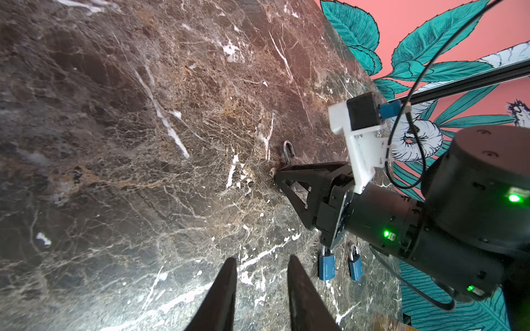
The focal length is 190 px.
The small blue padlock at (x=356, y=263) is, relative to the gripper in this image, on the right.
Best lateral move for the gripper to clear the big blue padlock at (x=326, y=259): left.
